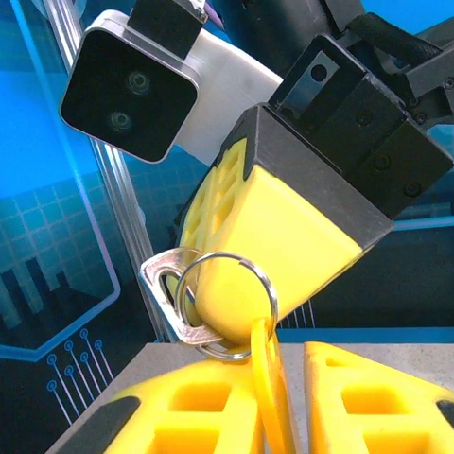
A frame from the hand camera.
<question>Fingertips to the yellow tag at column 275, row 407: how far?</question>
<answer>About 2.8 centimetres</answer>
